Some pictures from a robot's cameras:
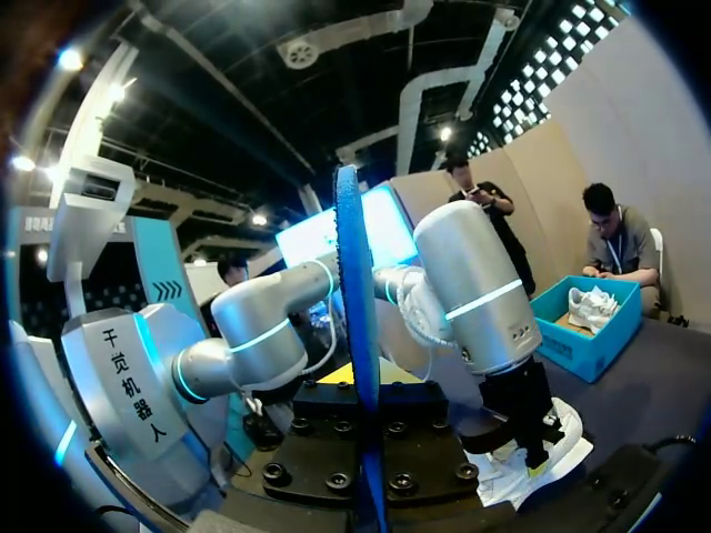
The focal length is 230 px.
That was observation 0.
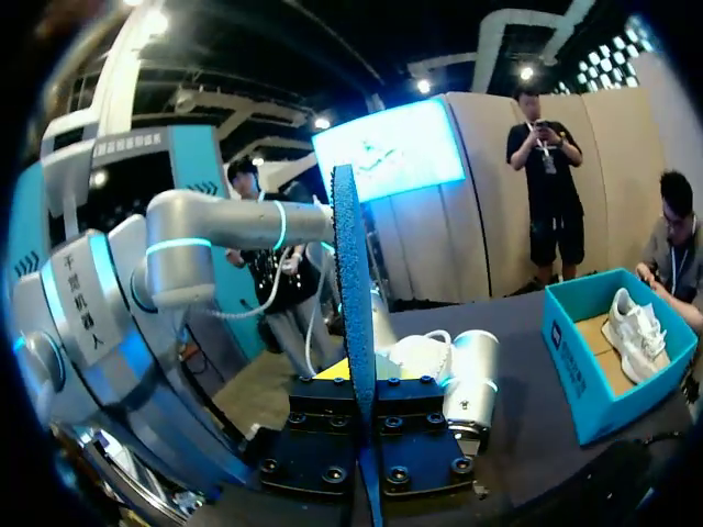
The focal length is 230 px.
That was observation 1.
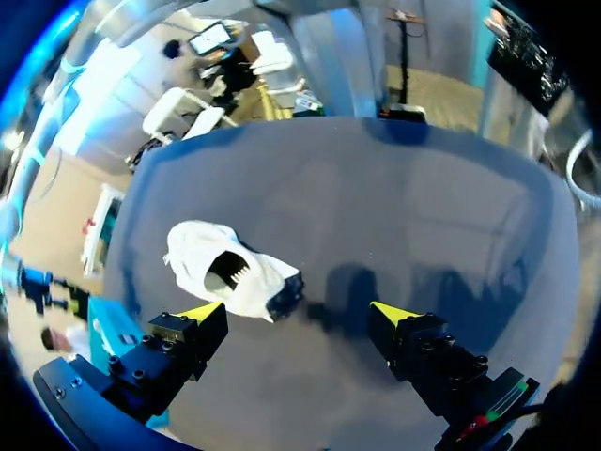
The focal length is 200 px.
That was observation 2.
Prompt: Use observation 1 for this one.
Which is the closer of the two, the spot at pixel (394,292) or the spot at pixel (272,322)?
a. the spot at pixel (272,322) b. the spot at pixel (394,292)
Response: a

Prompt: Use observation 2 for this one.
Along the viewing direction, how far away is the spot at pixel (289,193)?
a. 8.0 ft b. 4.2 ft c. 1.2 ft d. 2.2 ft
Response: c

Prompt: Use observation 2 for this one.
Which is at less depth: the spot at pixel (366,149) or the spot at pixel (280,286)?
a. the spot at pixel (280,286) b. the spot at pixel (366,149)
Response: a

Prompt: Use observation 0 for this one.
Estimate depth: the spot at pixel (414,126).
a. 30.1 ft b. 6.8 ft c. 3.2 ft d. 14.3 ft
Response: d

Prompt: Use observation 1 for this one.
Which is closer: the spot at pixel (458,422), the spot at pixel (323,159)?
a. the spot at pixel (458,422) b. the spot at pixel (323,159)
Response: a

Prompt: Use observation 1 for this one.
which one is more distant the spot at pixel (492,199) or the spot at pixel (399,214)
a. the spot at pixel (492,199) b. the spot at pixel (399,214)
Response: b

